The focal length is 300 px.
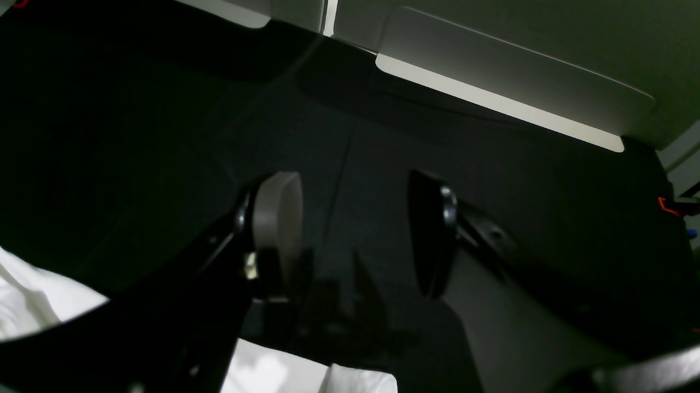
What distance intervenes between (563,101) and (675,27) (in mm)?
192

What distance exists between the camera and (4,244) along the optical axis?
283mm

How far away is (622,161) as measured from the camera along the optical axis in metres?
0.645

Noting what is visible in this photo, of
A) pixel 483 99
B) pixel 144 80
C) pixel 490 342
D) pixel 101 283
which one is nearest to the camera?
pixel 490 342

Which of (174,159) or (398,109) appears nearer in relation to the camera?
(174,159)

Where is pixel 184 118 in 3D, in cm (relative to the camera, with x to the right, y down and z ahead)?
(-23.0, -10.9, 41.1)

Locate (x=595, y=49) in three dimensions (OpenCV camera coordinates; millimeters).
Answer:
(452, -274, 549)

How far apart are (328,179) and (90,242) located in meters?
0.272

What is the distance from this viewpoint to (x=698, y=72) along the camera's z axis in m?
0.543

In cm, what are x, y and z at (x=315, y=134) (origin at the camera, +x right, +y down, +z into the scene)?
(-5.6, -9.6, 45.8)

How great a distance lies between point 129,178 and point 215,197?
9.8 centimetres

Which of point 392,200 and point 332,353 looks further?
point 392,200

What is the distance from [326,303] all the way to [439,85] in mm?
495

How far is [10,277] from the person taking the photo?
0.893ft

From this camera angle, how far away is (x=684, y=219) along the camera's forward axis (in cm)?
58.4

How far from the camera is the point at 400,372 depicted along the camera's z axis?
1.025ft

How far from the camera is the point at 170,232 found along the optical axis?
32.8 cm

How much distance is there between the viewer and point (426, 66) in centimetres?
63.3

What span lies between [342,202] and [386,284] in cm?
12.1

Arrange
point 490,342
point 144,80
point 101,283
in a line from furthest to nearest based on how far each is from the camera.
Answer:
point 144,80, point 101,283, point 490,342

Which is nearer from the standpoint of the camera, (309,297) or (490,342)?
(490,342)

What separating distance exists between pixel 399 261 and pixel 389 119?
25.6cm

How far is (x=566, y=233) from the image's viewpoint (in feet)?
1.600
